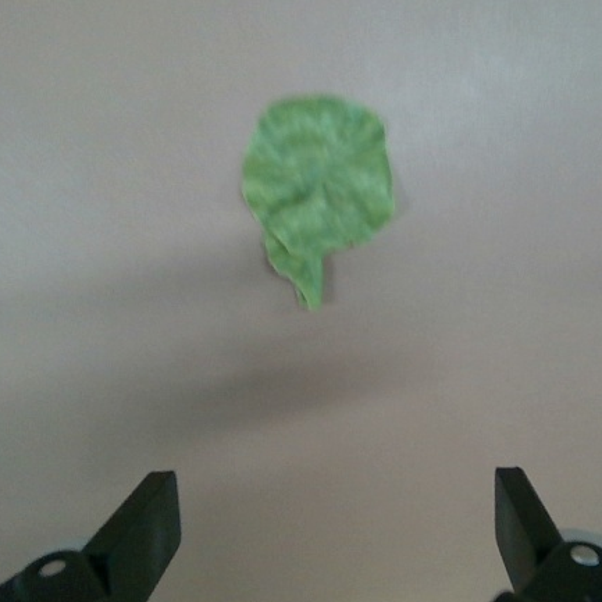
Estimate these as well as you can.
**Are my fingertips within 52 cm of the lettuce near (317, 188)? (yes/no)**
yes

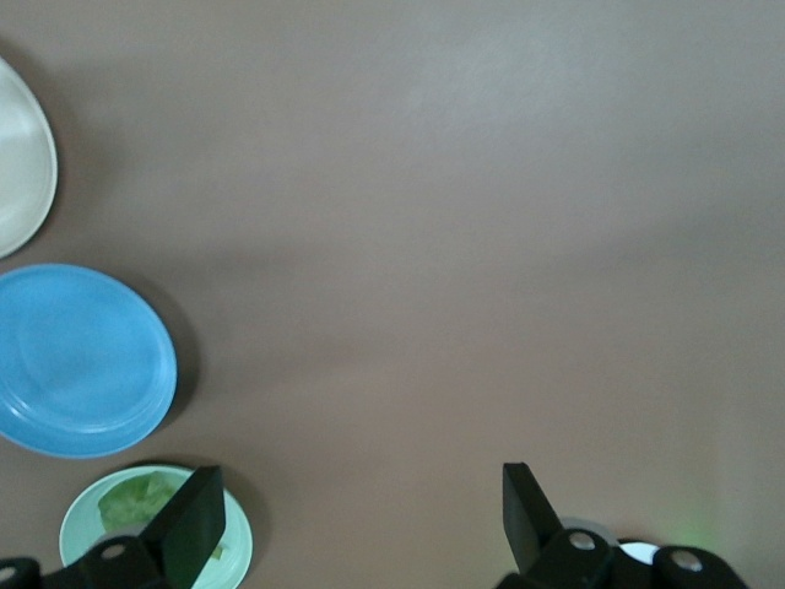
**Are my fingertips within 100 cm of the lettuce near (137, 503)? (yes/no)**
yes

